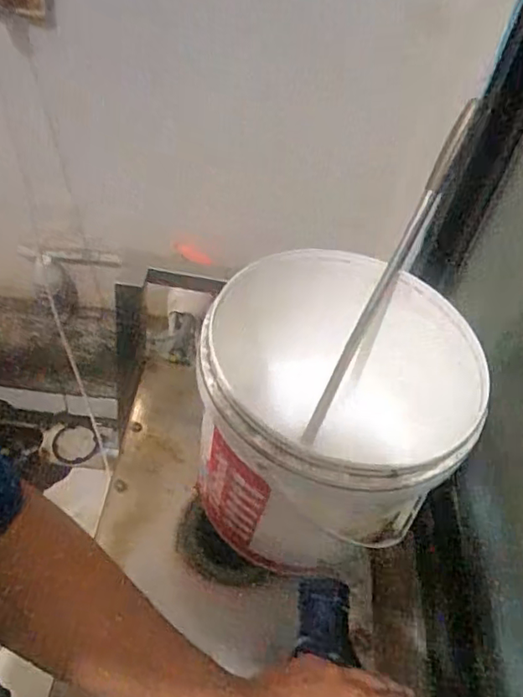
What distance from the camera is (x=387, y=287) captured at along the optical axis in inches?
29.12

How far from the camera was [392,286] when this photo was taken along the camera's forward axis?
0.736 m

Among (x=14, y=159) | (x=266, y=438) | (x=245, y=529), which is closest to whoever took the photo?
(x=266, y=438)

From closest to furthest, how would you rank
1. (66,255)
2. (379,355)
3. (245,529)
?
(245,529) → (379,355) → (66,255)

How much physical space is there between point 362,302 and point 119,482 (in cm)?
41.0

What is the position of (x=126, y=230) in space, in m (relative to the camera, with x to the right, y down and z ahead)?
(-0.276, -0.240, 1.179)

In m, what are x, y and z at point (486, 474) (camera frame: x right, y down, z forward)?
(0.267, 0.150, 0.710)

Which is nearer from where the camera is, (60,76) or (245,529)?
(245,529)

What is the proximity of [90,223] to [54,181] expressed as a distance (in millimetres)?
104

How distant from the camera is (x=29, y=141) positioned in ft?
3.444

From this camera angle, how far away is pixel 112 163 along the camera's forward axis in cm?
111.0

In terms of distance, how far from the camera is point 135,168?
1.112 m

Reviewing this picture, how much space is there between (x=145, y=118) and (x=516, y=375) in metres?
0.743

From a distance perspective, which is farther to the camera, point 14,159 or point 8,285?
point 8,285

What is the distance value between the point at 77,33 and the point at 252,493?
76.7 cm

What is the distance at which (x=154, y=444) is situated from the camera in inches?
33.89

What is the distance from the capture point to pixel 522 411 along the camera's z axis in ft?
2.217

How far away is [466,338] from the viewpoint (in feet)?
2.159

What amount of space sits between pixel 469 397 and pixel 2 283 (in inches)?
39.67

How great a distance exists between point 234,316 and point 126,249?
45.5 centimetres

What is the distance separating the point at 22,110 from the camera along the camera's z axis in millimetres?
989

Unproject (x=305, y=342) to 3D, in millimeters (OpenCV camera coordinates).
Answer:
(62, -9, 826)
